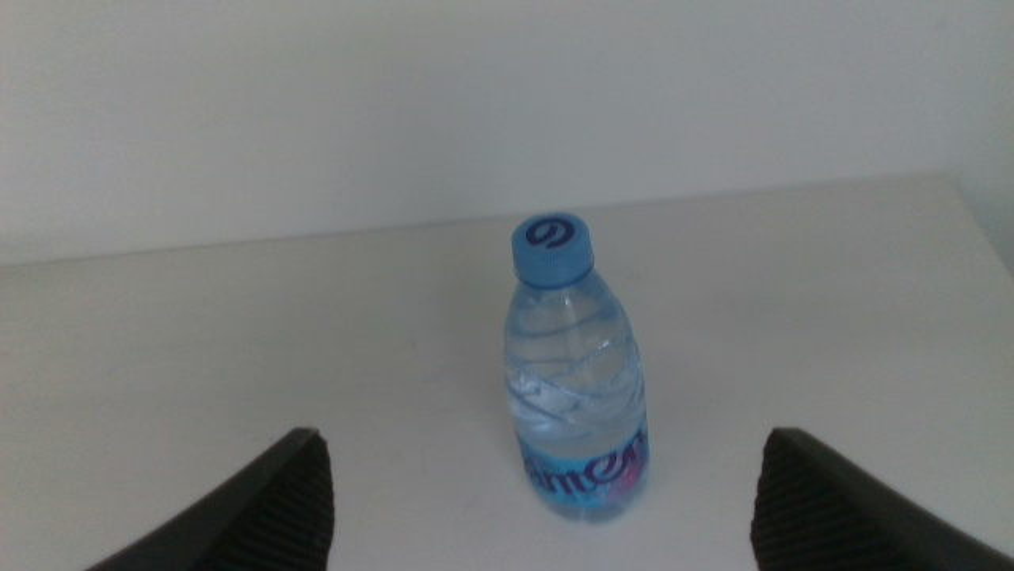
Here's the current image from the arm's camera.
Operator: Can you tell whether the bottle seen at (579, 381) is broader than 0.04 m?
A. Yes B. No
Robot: A
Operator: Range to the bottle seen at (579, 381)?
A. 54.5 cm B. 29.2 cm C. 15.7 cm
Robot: B
